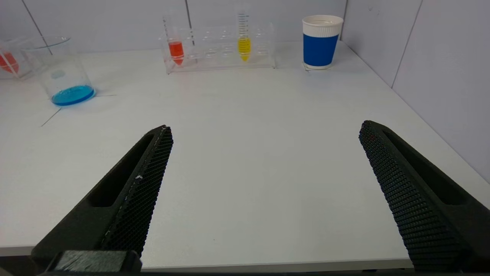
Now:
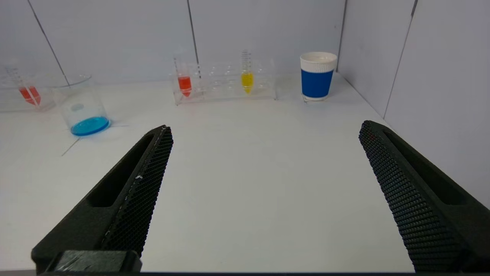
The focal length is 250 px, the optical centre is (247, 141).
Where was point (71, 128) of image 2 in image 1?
[52, 97]
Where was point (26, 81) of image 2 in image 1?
[1, 46]
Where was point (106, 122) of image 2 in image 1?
[91, 91]
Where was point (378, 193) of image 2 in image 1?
hidden
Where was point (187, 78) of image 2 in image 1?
[179, 43]
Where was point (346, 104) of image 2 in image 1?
[350, 73]
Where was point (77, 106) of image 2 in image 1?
[56, 73]
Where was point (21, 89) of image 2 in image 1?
out of view
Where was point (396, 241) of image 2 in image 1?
hidden
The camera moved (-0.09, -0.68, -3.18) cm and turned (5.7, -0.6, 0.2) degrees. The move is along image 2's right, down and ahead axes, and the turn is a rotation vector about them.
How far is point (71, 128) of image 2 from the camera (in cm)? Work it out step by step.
Match in image 1: (52, 97)
Lens distortion: small
With the camera's turn undone = (52, 97) rotated by (-5.7, 0.6, -0.2) degrees = (58, 123)
Shift in x = 58 - 71 = -13 px
Pixels from centre = 58 - 247 = -189 px
Depth = (focal length * move right - pixels from centre * move ahead) / shift = (250 * (-0.09) - (-189) * (-3.18)) / (-13) = (-22.5 - 601.02) / (-13) = -623.52 / (-13) = 48.0 cm
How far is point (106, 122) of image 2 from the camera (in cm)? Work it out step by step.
Match in image 1: (91, 91)
Lens distortion: small
With the camera's turn undone = (91, 91) rotated by (-5.7, 0.6, -0.2) degrees = (97, 117)
Shift in x = 97 - 106 = -9 px, too small to triangulate
Depth ≈ 51.6 cm
